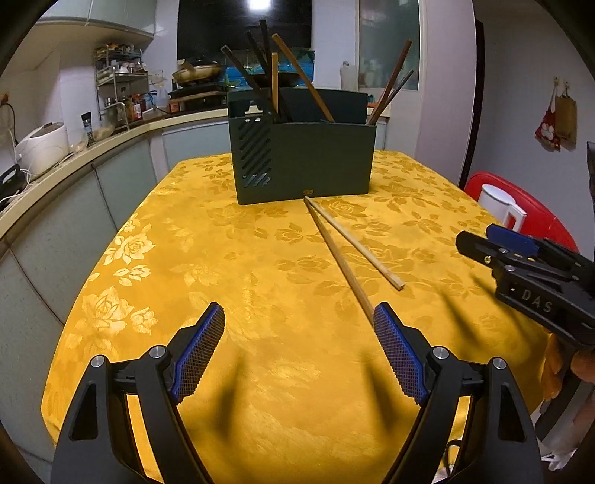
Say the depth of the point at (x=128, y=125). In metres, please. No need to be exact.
Looks like 0.86 metres.
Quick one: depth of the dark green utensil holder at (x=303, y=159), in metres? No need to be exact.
About 0.30 metres.
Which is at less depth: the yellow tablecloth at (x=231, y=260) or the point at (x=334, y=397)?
The point at (x=334, y=397) is the nearer one.
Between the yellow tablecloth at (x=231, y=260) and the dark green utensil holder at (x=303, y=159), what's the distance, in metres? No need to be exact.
Just about 0.17 metres.
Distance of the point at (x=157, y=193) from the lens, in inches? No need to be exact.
The camera is 15 inches from the point at (x=157, y=193).
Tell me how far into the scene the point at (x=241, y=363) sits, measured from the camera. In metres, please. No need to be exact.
Maybe 0.14 metres.
